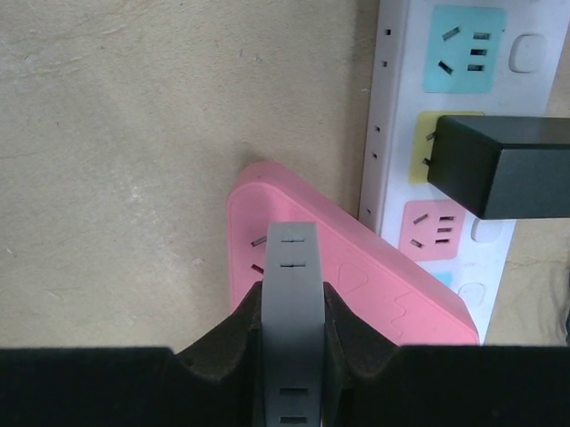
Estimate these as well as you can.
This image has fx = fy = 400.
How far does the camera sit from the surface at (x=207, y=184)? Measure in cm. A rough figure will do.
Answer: 20cm.
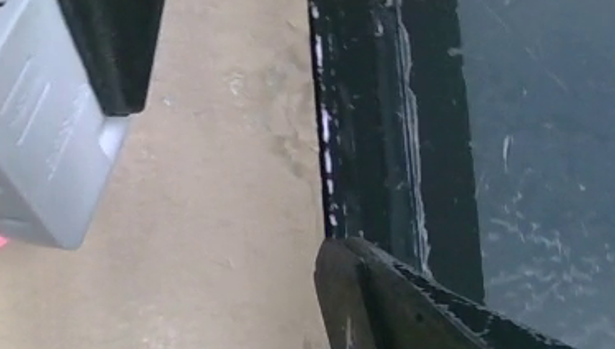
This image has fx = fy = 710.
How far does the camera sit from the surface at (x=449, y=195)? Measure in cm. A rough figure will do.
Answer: 48cm.
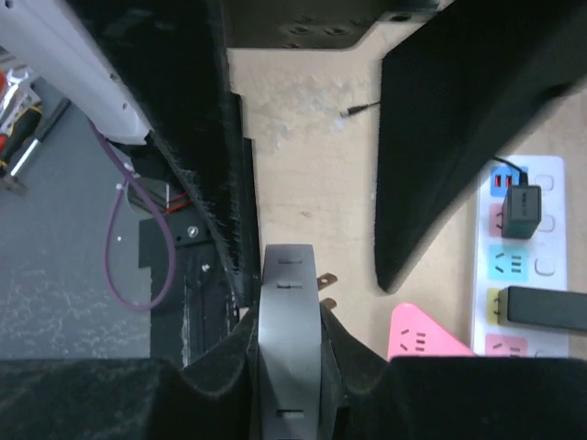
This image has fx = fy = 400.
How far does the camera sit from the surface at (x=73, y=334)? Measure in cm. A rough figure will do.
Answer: 51cm.
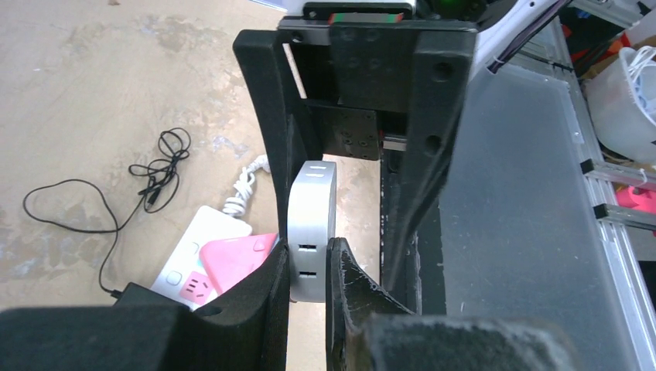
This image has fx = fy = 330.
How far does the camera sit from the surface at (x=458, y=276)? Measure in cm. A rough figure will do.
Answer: 56cm.
